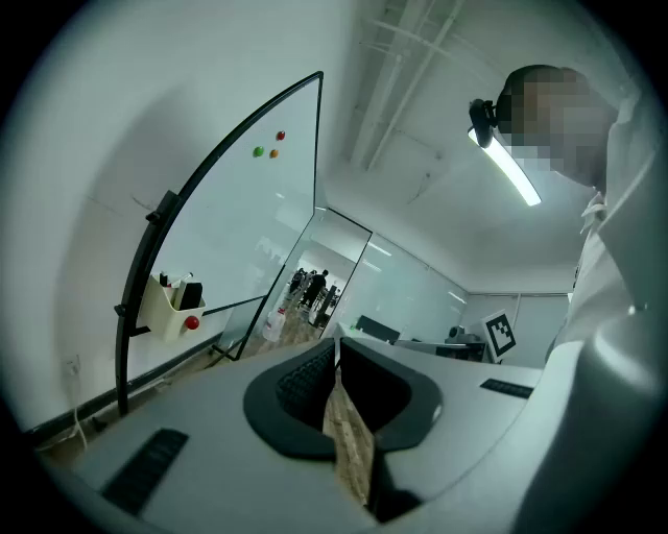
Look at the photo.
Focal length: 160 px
Give an estimate of the distance between the eraser located at <190, 294> and the spot at <422, 213>. Round it. Reply in plain English. -> That's roughly 3.2 meters.
Which would the camera see as farther away: the spot at <370, 163> or the eraser located at <190, 294>? Reply in plain English. -> The spot at <370, 163> sits farther back.
What's the depth of the spot at <407, 160> in this frame? Round it. Reply in plain English. -> The depth is 2.1 meters.
Give me the direct distance from the spot at <418, 256> to the spot at <407, 160>. Round it. Reply in plain English. -> I'd say 1.6 meters.
Compared with the spot at <422, 213>, is the spot at <240, 209> closer to the camera? Answer yes or no. -> yes
Along the viewing direction, how far away is the spot at <418, 256>? Round it. Reply in plain English. -> The spot at <418, 256> sits about 2.5 meters away.
Of the spot at <252, 283> and the spot at <243, 149>, which is a longer way from the camera? Reply in plain English. -> That would be the spot at <252, 283>.
